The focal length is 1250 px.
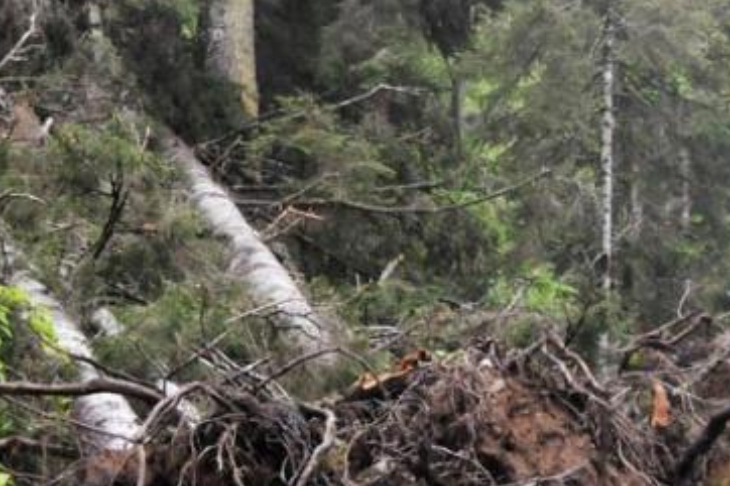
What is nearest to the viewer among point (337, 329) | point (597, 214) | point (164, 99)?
point (337, 329)

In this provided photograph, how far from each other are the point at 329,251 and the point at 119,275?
2948 millimetres

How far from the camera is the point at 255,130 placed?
456 inches

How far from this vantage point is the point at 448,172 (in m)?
13.3

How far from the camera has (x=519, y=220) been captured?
1436cm

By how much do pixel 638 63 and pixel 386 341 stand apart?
30.0ft

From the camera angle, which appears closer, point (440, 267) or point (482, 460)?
point (482, 460)

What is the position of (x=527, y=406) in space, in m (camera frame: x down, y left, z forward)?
(0.80, -0.79, 6.04)

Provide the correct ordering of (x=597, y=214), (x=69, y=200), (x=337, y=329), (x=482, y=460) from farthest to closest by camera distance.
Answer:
(x=597, y=214) → (x=69, y=200) → (x=337, y=329) → (x=482, y=460)

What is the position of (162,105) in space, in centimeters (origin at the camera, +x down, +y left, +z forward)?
(-119, 175, 1155)

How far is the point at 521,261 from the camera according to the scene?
45.2 feet

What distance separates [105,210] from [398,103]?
4.44 meters

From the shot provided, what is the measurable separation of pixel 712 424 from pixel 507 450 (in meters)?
1.41

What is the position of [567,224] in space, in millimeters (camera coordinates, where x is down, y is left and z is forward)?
(-221, -2377, 14621)

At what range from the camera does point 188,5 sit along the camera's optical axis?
1130 cm

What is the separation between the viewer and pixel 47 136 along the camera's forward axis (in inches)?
373

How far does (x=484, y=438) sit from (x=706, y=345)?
5.74 meters

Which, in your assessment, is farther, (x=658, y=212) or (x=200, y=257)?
(x=658, y=212)

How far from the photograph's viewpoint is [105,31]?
11.5 metres

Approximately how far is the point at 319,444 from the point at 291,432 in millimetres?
116

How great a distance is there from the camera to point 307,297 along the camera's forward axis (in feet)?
30.4

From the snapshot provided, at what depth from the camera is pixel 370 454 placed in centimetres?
516

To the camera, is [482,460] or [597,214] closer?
[482,460]
